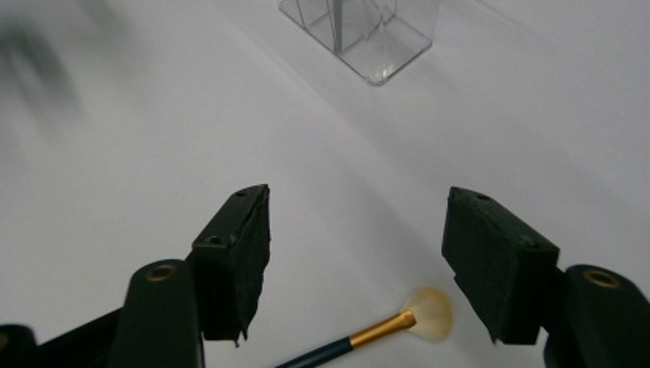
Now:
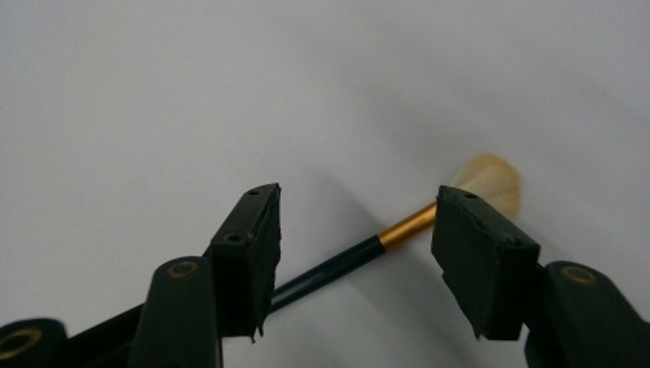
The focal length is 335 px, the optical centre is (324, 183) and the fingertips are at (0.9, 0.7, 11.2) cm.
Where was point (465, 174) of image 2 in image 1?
[414, 299]
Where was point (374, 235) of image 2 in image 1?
[346, 336]
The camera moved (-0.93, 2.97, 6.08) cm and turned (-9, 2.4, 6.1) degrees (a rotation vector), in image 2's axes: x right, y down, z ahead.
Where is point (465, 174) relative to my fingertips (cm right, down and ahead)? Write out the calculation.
Same point in image 1: (414, 299)
Lens distortion: small
Without the rotation = (414, 299) rotated by (9, -2.4, -6.1) degrees = (404, 233)
Disparity in x = 404 - 465 = -61 px
Pixels from centre = 404 - 324 = 80 px
Depth = (focal length × move right - pixels from centre × move ahead) / disparity = (335 × (-0.93) - 80 × 6.08) / (-61) = (-311.55 - 486.4) / (-61) = -797.95 / (-61) = 13.1 cm
Right of the camera = (x - centre x) × depth / focal length = (465 - 324) × 13.1 / 335 = 5.5 cm
Down from the camera = (y - centre y) × depth / focal length = (174 - 183) × 13.1 / 335 = -0.4 cm
Offset = (right, down, depth) - fingertips = (5.5, -0.4, 13.1) - (0.9, 0.7, 11.2) = (4.6, -1.1, 1.9) cm
Is that point where the fingertips would close? no
